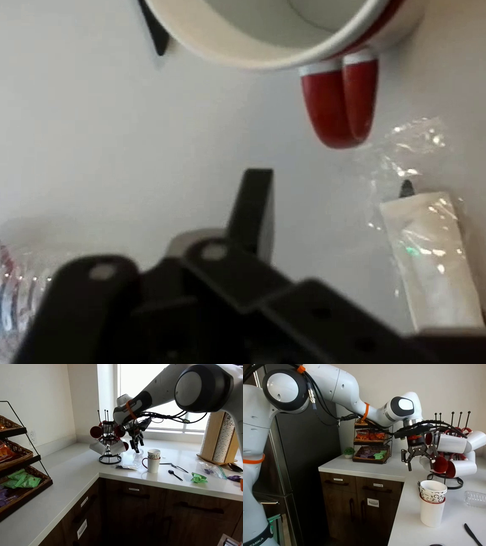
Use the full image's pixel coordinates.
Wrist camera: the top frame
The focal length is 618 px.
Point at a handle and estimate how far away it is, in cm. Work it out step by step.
Position in the image: (340, 105)
Opposite edges: (307, 112), (375, 93)
Apparent size = sqrt((375 - 307)**2 + (112 - 93)**2) = 71 px
Actual size ~ 3.0 cm
Distance = focal length * actual size / apparent size = 618 * 3.0 / 71 = 26.1 cm
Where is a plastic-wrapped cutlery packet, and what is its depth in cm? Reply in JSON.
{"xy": [435, 260], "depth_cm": 31.0}
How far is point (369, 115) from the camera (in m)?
0.260
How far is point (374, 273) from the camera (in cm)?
33.5
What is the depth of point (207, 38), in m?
0.205
